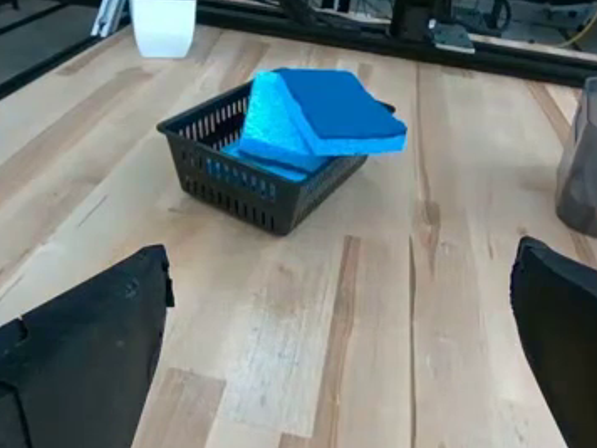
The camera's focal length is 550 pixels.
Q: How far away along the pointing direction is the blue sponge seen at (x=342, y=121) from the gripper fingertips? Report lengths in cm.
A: Approx. 25.8 cm.
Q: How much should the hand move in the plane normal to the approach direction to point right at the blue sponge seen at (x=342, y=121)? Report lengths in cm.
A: Right by 1.9 cm / down by 3.4 cm.
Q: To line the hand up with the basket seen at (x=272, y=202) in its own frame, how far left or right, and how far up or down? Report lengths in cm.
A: Left by 2.7 cm / down by 7.8 cm.
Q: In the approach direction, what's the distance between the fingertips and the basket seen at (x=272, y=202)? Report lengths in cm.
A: Approx. 22.5 cm.
